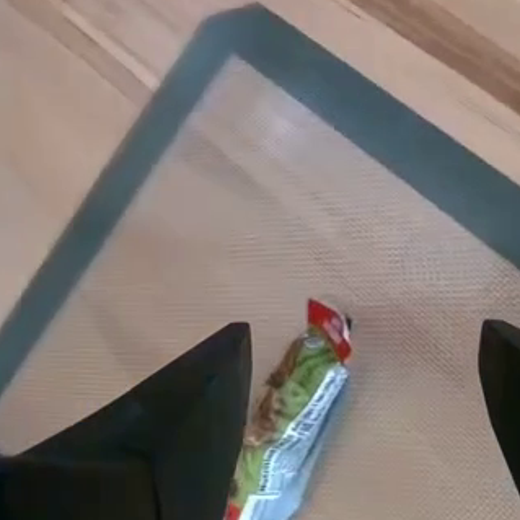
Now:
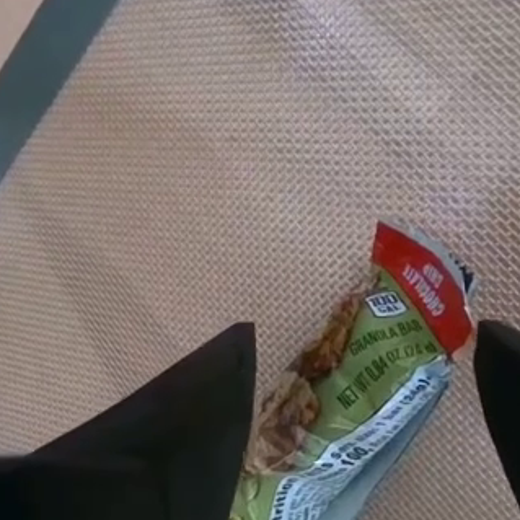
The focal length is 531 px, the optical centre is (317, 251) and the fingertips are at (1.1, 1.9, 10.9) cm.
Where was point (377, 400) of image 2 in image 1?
[310, 391]
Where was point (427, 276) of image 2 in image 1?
[333, 324]
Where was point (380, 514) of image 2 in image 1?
[327, 474]
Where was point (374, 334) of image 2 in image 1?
[307, 357]
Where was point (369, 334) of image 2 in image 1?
[304, 357]
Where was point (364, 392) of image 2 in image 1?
[303, 387]
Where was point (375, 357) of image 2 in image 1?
[307, 368]
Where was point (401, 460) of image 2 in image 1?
[334, 436]
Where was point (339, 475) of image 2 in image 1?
[298, 444]
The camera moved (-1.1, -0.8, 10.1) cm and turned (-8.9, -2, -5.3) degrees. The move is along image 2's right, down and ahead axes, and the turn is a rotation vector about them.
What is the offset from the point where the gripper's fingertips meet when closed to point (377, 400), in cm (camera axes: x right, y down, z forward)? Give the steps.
Match in image 1: (310, 391)
Lens distortion: small
Without the rotation = (310, 391) rotated by (8.9, 2, 5.3) degrees = (320, 305)
Parallax in y = 305 − 400 = -95 px
Pixels from centre = 305 − 251 = 54 px
Depth = (focal length × move down − pixels from centre × move ahead) / parallax = (531 × (-0.8) − 54 × 10.1) / (-95) = (-424.8 − 545.4) / (-95) = -970.2 / (-95) = 10.2 cm
Right of the camera = (x − centre x) × depth / focal length = (377 − 317) × 10.2 / 531 = 1.2 cm
Down from the camera = (y − centre y) × depth / focal length = (400 − 251) × 10.2 / 531 = 2.9 cm
From the fingertips = (right, down, depth) − fingertips = (1.2, 2.9, 10.2) − (1.1, 1.9, 10.9) = (0.1, 1.0, -0.7) cm
Between the fingers? yes
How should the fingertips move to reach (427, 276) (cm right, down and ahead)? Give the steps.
Match in image 1: (333, 324)
Lens distortion: small
Without the rotation = (333, 324) rotated by (8.9, 2, 5.3) degrees = (348, 243)
Parallax in x = 348 − 427 = -79 px
Pixels from centre = 348 − 317 = 31 px
Depth = (focal length × move right − pixels from centre × move ahead) / parallax = (531 × (-1.1) − 31 × 10.1) / (-79) = (-584.1 − 313.1) / (-79) = -897.2 / (-79) = 11.4 cm
Right of the camera = (x − centre x) × depth / focal length = (427 − 317) × 11.4 / 531 = 2.4 cm
Down from the camera = (y − centre y) × depth / focal length = (276 − 251) × 11.4 / 531 = 0.5 cm
From the fingertips = (right, down, depth) − fingertips = (2.4, 0.5, 11.4) − (1.1, 1.9, 10.9) = (1.3, -1.4, 0.5) cm
Between the fingers? maybe
